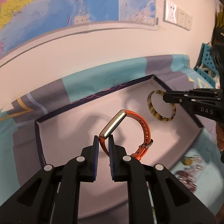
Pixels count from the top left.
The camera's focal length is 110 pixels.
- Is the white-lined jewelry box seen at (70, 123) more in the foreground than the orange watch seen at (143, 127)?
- Nope
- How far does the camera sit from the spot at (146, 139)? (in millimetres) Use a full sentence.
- The camera sees the spot at (146, 139) at a depth of 132 millimetres.
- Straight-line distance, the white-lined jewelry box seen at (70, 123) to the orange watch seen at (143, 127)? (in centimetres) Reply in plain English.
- Straight-line distance, the white-lined jewelry box seen at (70, 123) to the orange watch seen at (143, 127): 13.3 centimetres.
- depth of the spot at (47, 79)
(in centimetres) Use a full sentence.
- The distance from the camera to the spot at (47, 79) is 20.2 centimetres.
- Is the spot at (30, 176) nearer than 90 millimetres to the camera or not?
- Nope
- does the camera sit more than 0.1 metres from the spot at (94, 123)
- Yep
